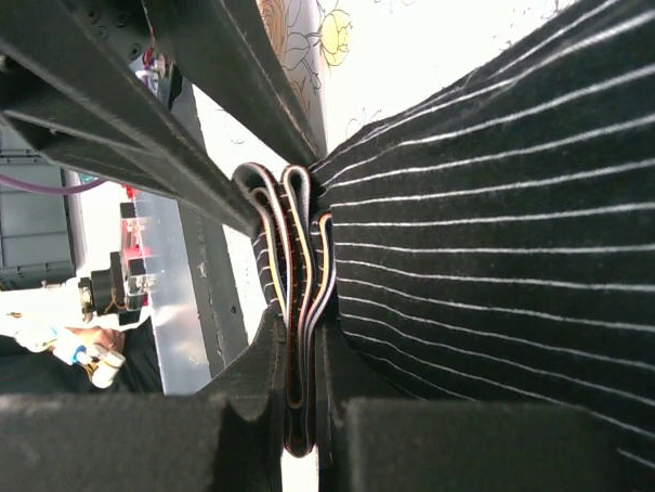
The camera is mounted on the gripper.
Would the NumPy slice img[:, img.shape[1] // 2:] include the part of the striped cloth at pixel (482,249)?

Yes

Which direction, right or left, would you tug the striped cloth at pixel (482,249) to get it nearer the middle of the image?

Left

